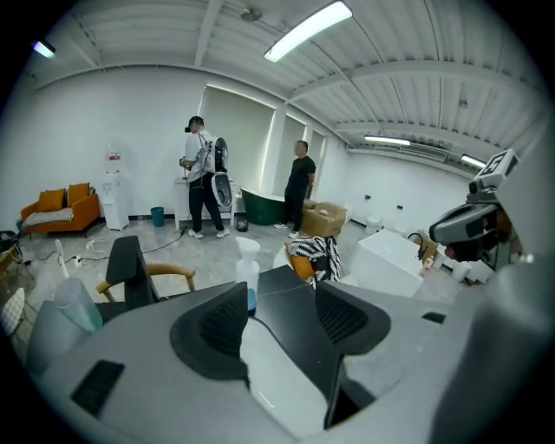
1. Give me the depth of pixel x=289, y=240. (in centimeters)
About 219.2 cm
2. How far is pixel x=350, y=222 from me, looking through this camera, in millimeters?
About 4348 mm
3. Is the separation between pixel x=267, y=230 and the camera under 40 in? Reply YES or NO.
NO
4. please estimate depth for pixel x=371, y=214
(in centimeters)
About 378.5 cm
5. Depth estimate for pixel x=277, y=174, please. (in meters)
About 3.090 m
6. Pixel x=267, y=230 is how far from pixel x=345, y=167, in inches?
About 158.6 in
